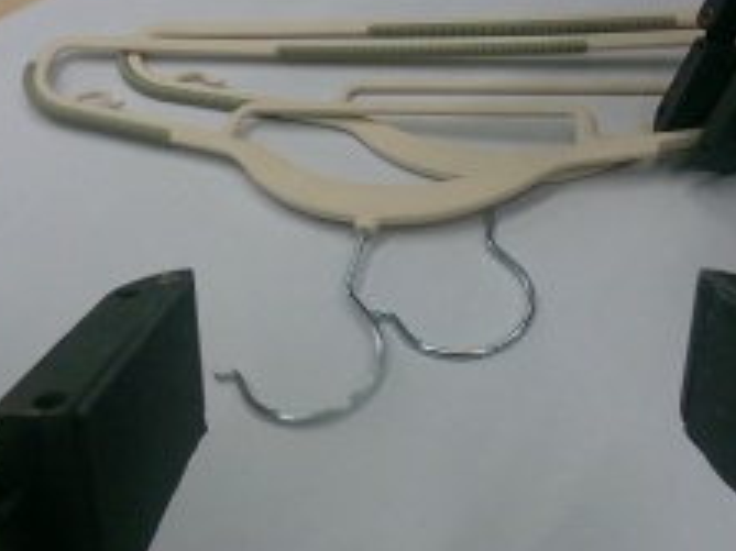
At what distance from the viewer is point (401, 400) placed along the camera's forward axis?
0.215 m

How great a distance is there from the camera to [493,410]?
8.21 inches

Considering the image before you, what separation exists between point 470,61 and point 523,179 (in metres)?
0.102

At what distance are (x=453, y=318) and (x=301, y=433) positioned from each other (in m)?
0.062

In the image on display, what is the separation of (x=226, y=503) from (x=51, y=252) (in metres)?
0.139

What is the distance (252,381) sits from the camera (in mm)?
227

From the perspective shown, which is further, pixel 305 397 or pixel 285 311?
pixel 285 311

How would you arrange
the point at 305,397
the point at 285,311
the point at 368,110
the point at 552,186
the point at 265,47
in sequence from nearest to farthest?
the point at 305,397
the point at 285,311
the point at 552,186
the point at 368,110
the point at 265,47

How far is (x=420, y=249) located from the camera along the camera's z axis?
0.259 metres

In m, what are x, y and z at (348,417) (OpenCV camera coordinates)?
(-0.006, 0.042, 0.213)

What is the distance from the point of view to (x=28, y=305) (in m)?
0.263

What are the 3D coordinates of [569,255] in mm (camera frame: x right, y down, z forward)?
(70, -7, 248)

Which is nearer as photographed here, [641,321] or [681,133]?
[641,321]

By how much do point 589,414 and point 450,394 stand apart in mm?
40

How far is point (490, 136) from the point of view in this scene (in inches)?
11.83

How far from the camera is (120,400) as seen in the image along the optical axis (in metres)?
0.076

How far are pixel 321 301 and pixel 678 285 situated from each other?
11.9 centimetres

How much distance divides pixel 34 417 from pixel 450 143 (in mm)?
252

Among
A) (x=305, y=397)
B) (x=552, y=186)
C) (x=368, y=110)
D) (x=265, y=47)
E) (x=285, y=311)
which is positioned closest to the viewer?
(x=305, y=397)

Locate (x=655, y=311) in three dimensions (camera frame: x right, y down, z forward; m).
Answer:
(0.092, 0.012, 0.226)

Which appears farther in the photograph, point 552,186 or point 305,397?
point 552,186

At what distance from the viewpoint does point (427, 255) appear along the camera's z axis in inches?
10.08

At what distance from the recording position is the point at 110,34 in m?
0.404
